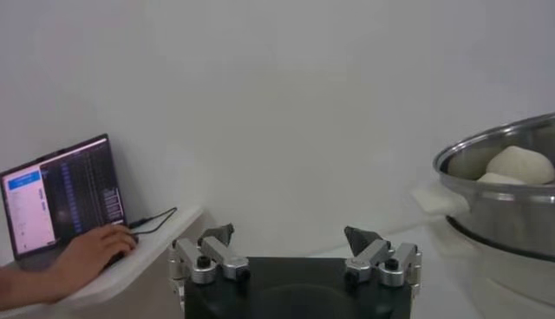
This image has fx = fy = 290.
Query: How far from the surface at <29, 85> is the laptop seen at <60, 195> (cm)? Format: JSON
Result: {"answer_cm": 29.8}
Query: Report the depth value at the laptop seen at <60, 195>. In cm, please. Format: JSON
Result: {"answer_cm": 72.4}
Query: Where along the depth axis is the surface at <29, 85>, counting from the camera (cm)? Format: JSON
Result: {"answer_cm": 73.4}
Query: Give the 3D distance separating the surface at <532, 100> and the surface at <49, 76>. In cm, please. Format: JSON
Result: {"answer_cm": 112.7}
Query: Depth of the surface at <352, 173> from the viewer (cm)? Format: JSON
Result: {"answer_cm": 67.5}
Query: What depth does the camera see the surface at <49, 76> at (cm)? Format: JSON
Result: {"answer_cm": 72.3}
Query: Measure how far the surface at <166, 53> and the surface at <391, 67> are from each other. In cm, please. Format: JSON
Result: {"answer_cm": 52.1}
